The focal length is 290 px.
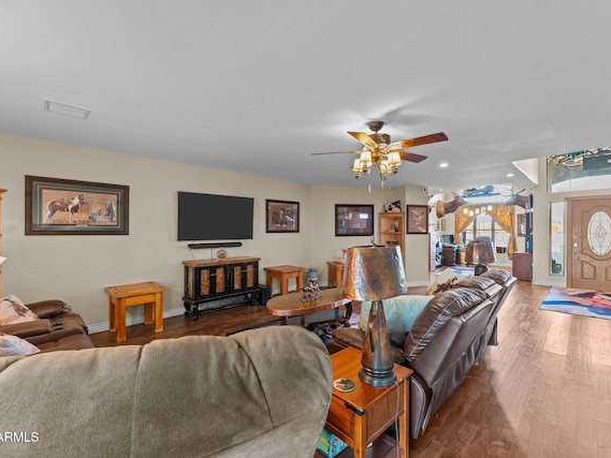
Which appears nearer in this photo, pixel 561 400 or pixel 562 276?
pixel 561 400

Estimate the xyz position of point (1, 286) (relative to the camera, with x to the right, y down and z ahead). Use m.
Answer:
(-3.33, 0.63, 3.16)

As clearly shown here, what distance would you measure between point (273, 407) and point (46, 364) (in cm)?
51

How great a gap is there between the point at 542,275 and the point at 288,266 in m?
5.98

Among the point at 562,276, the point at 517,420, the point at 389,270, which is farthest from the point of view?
the point at 562,276

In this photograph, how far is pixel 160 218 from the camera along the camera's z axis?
4.33 metres

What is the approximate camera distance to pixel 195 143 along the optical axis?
345 centimetres

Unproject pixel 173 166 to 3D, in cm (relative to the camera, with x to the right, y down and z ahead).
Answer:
(-202, -95, 442)

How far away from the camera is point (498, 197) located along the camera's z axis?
1038 centimetres

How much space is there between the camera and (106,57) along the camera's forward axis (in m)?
1.74

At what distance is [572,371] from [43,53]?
484 centimetres

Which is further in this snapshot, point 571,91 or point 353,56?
point 571,91

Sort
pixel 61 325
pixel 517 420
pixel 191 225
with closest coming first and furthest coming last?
pixel 517 420, pixel 61 325, pixel 191 225

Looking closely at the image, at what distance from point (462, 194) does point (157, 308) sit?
11.0 metres

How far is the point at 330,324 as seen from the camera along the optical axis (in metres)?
3.96

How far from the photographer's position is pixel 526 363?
2.93 m

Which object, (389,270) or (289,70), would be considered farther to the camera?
(289,70)

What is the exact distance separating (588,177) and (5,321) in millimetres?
9539

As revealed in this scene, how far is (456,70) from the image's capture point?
1.87 m

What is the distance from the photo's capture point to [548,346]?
10.9 feet

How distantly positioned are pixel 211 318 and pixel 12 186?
284 centimetres

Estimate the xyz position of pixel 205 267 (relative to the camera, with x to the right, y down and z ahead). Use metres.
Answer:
(-1.53, 0.59, 4.41)

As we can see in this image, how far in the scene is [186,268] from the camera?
179 inches
